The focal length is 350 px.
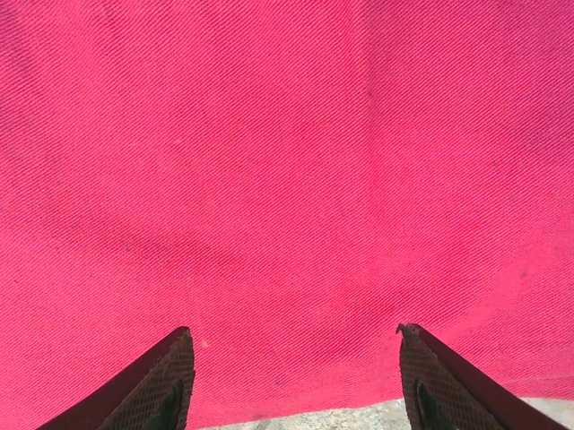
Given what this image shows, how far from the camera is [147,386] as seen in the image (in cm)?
6.6

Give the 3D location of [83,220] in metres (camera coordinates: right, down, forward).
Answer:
(-0.108, 0.002, 0.183)

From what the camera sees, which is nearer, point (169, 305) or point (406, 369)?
point (406, 369)

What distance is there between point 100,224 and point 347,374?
0.154 metres

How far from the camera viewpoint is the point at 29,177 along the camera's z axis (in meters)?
0.180

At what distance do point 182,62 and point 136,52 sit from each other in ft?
0.074

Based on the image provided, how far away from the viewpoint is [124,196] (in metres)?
0.179

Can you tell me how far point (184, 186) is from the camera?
177 mm

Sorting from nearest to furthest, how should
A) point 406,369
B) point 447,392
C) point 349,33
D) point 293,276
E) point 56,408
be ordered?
1. point 447,392
2. point 406,369
3. point 349,33
4. point 293,276
5. point 56,408

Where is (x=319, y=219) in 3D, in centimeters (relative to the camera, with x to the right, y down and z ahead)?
(1.4, 0.1, 17.6)

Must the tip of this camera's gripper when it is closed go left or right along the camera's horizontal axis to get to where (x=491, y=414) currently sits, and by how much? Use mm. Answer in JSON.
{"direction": "right", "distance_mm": 29}

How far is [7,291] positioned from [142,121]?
123mm

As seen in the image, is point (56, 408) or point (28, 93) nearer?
point (28, 93)

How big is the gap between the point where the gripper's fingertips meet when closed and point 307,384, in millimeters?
115

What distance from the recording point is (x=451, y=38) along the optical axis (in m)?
0.157

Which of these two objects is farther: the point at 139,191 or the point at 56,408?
the point at 56,408

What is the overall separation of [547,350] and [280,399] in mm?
145

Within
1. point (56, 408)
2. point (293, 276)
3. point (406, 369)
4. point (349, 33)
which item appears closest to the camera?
point (406, 369)

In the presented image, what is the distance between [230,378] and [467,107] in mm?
185

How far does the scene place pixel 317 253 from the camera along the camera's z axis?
180mm

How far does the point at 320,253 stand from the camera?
0.180 metres

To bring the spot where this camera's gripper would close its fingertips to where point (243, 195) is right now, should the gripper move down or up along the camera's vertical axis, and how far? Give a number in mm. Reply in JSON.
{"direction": "up", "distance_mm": 45}

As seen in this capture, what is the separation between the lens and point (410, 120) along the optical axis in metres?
0.165

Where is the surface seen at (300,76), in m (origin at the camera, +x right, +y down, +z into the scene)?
(0.005, -0.065, 0.164)

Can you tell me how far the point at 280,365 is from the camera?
192mm

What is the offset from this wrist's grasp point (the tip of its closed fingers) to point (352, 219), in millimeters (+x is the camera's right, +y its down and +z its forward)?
(29, -33, 80)

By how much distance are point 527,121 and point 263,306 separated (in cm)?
15.7
